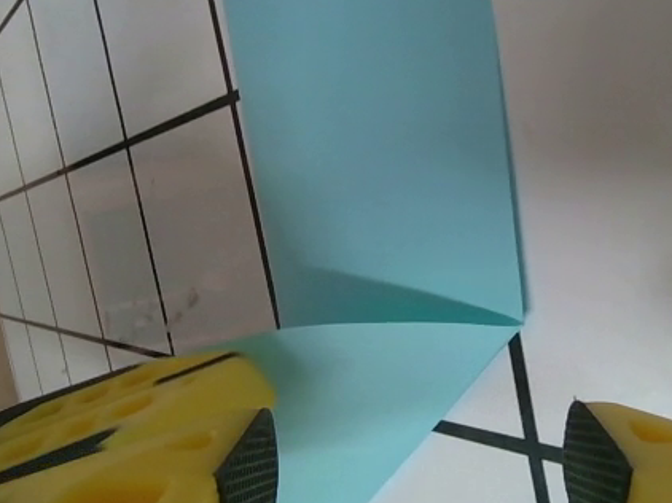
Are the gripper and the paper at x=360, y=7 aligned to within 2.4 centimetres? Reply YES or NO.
NO
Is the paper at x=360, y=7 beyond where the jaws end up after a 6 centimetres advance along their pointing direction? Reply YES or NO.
YES
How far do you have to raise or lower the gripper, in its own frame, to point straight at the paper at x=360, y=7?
up 4.7 centimetres
